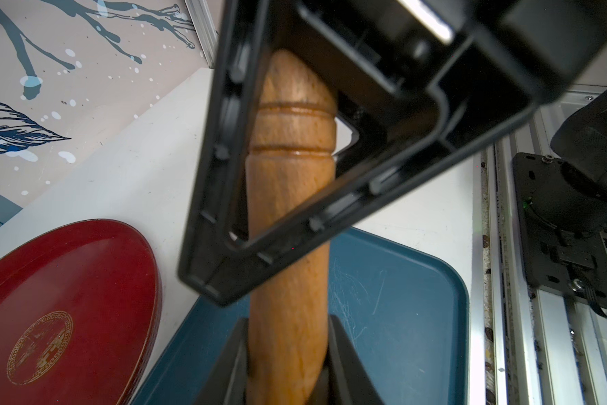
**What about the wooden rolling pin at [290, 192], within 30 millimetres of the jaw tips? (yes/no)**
No.

